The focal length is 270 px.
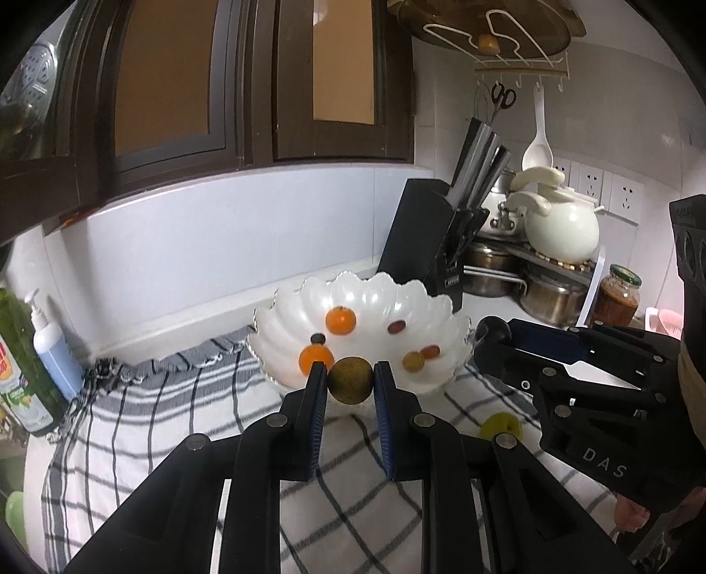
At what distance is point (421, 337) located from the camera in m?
0.390

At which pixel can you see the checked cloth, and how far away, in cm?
(133, 420), 24.4 cm

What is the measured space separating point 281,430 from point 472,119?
0.375 meters

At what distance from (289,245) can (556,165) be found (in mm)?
615

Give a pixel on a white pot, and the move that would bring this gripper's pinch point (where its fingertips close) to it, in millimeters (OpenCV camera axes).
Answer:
[561, 230], offset (348, -150, 206)

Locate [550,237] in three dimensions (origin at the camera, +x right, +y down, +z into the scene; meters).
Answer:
(0.339, -0.107, 0.359)

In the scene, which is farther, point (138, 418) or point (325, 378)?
point (138, 418)

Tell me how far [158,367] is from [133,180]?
335mm

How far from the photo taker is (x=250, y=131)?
1.259ft

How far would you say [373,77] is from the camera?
0.470 meters

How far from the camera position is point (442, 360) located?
1.083 feet

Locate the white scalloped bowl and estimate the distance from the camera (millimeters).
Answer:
(437, 318), 385 millimeters

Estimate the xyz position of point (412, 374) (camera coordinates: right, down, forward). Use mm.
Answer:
(80, 95, 331)

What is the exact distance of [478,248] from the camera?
0.487 meters

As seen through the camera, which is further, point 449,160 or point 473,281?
point 449,160

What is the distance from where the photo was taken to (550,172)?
0.304 meters

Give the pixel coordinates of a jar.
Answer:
(616, 296)

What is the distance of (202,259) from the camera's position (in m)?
0.366

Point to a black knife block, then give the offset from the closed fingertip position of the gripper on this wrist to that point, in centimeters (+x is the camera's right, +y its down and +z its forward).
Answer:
[424,247], offset (11.8, -11.8, 28.4)

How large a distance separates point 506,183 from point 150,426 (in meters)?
0.704

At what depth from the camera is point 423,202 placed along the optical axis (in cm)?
38.6

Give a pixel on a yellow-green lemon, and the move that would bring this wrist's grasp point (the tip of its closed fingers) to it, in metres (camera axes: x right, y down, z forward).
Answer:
(501, 426), offset (0.149, 0.089, 0.084)

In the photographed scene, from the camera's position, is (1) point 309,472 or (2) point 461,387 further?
(2) point 461,387
